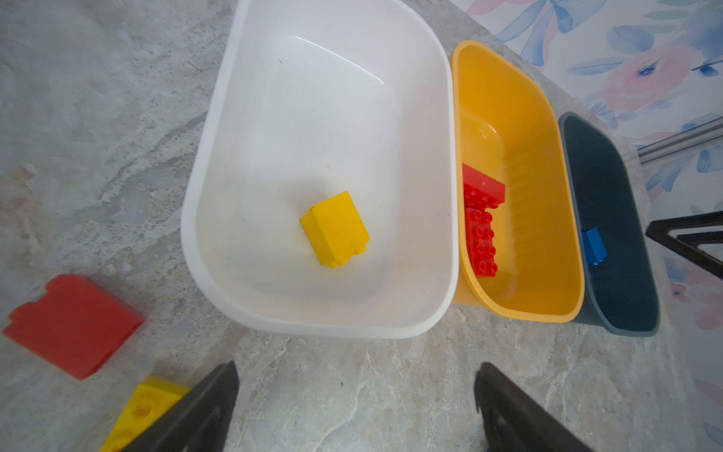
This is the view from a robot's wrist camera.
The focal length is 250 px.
(1) Please compute the straight-line distance between the white tub at [332, 78] and the yellow-orange tub at [540, 164]. I need it in cm. A rough figure will do. Just the number.
Solution: 25
(2) How much depth separates the yellow brick at [336, 228] from pixel [377, 238] (cm)? A rough figure will do. Just the number.
Solution: 5
(3) depth of pixel [95, 337]
I need it in cm. A rough figure will do. Just the number.
Solution: 13
(4) Tell me how far into the scene the yellow-orange tub at [540, 164] sits, measured from the camera. I need it in cm. A rough figure will do. Just the number.
Solution: 29
(5) How far off is the white tub at [332, 78] from whoever took this picture (cm)? A rough figure will do. Just the number.
Solution: 24
